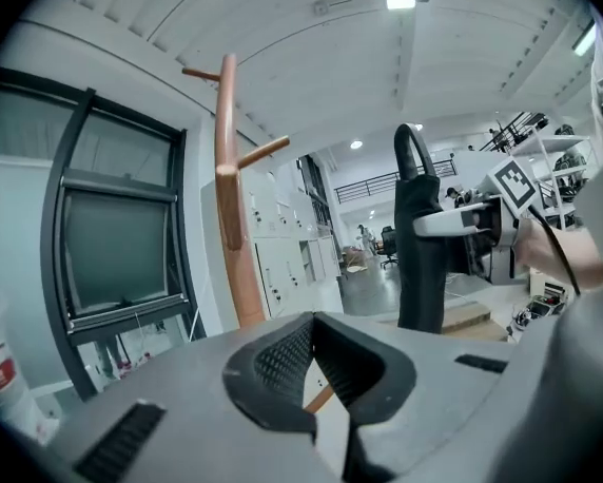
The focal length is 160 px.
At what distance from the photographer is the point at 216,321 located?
0.98 metres

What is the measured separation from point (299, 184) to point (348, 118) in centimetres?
156.9

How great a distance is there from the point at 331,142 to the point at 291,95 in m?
0.78

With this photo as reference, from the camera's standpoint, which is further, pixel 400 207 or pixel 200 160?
pixel 200 160

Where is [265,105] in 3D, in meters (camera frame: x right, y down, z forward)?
(-0.426, -1.518, 1.431)

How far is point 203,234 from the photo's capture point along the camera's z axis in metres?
0.99

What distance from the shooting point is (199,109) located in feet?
3.35

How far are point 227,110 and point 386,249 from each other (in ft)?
14.99

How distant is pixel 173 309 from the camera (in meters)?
0.92

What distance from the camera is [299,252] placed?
1354 mm

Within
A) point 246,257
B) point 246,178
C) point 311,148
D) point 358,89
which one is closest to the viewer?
point 246,257

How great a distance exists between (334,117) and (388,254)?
360.3cm

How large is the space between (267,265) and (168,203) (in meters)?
0.97

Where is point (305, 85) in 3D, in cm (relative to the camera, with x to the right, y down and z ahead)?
(2.0, -161.5, 123.5)

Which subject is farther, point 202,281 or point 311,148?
point 311,148

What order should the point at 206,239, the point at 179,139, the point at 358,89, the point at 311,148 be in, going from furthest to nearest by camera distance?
1. the point at 311,148
2. the point at 358,89
3. the point at 179,139
4. the point at 206,239

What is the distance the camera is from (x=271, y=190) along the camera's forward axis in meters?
1.11

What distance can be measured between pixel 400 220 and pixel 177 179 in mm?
1593

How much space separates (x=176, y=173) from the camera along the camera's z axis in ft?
3.71

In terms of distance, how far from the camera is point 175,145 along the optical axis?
116.2cm

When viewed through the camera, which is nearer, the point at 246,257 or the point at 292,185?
the point at 246,257

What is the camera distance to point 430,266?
0.504 ft

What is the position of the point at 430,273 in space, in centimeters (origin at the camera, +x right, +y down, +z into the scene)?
(15.0, 3.9, 15.3)
